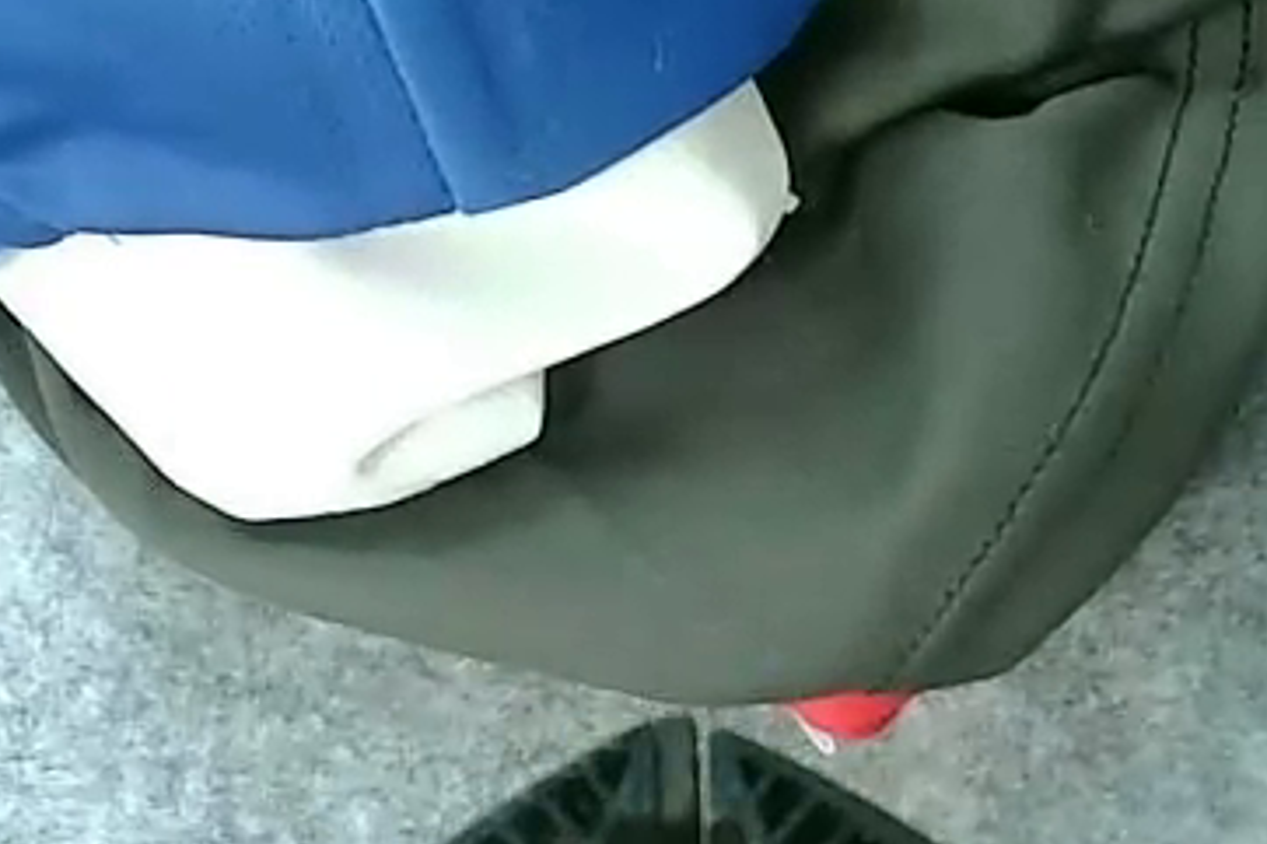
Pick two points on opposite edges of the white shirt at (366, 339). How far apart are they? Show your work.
Actual span: about 8.4 cm
Endpoints: (94, 402), (759, 250)
Span in the image = sqrt((759 - 94)^2 + (402 - 250)^2) = 682 px
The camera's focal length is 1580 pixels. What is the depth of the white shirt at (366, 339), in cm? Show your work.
Depth = focal length * actual span / span in the image = 1580 * 8.4 / 682 = 19.5 cm
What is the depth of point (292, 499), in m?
0.193
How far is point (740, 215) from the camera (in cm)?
17.9
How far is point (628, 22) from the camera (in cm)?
15.4
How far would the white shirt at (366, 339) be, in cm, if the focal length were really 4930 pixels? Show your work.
Depth = focal length * actual span / span in the image = 4930 * 8.4 / 682 = 60.7 cm
